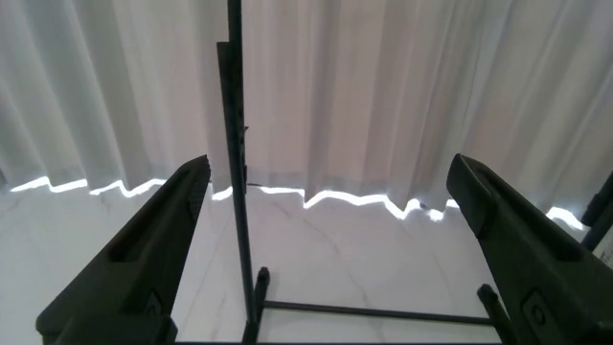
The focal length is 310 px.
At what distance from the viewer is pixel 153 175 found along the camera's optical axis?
140.8 cm

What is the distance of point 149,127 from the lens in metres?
1.294

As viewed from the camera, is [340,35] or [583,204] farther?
[583,204]

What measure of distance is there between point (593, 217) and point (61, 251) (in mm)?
1527

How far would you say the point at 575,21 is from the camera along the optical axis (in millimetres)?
999

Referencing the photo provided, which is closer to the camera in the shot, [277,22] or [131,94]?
[277,22]

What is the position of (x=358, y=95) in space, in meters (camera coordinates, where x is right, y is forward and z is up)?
(0.201, 1.178, 0.295)

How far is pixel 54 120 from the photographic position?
1256mm

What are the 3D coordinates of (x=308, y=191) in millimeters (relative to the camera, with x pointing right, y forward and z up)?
(16, 1344, -73)

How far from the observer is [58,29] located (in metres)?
1.075

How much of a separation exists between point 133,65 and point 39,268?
0.777 m

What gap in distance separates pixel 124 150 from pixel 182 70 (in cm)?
43.9

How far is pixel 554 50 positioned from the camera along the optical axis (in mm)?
1046

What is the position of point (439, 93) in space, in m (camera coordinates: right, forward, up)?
(0.490, 1.143, 0.295)

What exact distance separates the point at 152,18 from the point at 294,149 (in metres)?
0.692

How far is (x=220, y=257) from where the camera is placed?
1102 millimetres

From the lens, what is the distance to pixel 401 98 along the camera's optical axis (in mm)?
1178

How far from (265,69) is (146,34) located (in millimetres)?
439

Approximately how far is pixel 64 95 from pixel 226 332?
1061 millimetres

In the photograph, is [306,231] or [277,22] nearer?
[277,22]

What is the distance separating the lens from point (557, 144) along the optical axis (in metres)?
1.206
